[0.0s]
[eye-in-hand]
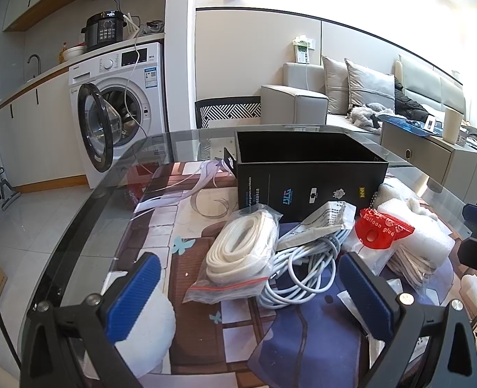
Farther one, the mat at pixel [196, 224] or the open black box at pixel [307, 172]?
the mat
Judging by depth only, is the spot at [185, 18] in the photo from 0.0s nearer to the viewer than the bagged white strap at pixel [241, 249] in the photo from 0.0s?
nope
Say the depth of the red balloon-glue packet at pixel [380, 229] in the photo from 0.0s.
15.8 centimetres
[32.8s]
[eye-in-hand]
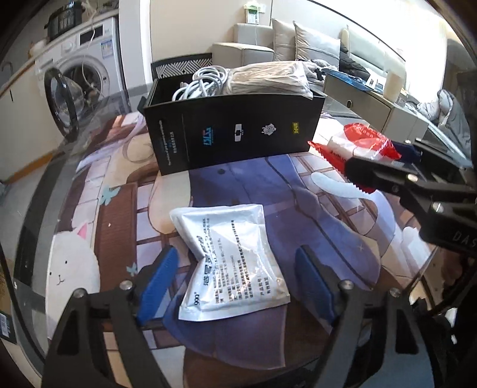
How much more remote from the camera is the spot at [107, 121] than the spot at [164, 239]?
13.8 centimetres
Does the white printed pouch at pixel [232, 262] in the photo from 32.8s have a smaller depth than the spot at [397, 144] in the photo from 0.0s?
yep
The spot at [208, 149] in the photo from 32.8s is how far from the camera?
17.0 centimetres
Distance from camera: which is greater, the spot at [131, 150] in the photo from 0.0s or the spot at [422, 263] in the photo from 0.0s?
the spot at [131, 150] in the photo from 0.0s
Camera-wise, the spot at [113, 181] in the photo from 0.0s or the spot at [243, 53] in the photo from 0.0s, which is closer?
the spot at [113, 181] in the photo from 0.0s
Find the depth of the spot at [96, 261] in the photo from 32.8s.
11.1 centimetres
